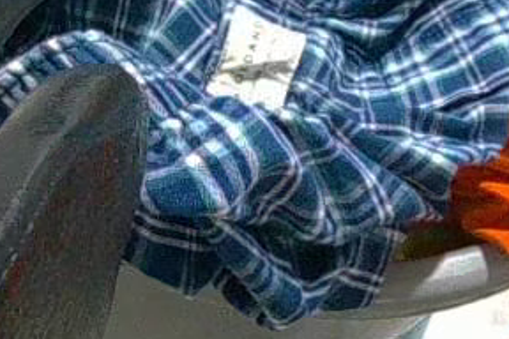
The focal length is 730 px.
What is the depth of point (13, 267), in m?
0.061
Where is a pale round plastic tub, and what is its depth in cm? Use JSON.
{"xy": [455, 265], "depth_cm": 24.6}
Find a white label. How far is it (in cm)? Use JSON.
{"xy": [257, 66], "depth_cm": 23.0}
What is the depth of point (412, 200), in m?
0.210
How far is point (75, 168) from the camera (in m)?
0.074
